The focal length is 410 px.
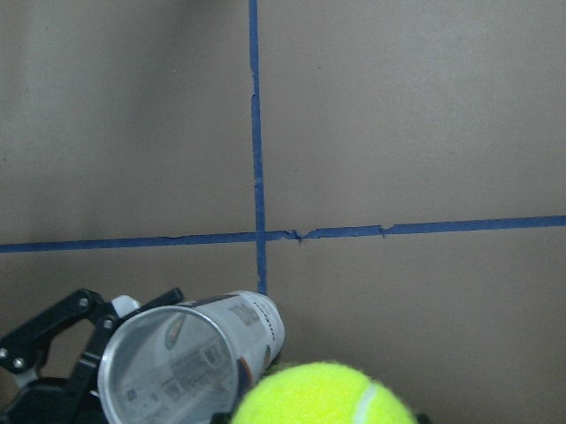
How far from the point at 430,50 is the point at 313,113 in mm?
142

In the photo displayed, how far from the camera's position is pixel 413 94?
435 mm

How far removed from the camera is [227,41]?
48.4 centimetres

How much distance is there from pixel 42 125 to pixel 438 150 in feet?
1.54

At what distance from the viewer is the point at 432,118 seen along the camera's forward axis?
0.43 meters

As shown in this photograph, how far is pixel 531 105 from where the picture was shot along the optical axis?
0.41m

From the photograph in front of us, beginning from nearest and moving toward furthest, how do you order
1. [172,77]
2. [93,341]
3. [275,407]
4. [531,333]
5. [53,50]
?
[275,407]
[93,341]
[531,333]
[172,77]
[53,50]

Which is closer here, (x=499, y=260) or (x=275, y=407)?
(x=275, y=407)

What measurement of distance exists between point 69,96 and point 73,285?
0.23 m

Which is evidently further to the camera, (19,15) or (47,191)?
(19,15)

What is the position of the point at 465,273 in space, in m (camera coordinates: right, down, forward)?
(0.176, 0.061, 0.397)

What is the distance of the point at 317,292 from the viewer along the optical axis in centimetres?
41.8

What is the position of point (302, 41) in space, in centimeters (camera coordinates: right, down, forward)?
(2.0, -19.3, 46.7)

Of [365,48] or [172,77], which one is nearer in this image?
[365,48]

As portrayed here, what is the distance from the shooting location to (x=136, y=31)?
0.51m

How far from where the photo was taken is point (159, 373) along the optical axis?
274mm

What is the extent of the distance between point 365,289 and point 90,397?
0.26 m

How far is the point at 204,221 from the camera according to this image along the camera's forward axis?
451mm

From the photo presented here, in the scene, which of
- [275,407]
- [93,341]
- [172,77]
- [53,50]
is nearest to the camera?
[275,407]

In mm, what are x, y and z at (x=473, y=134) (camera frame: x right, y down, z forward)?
(194, -78, 418)

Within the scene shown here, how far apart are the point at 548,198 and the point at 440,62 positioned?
17.7 centimetres

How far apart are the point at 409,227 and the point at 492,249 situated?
0.08 meters

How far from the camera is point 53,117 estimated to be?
507mm
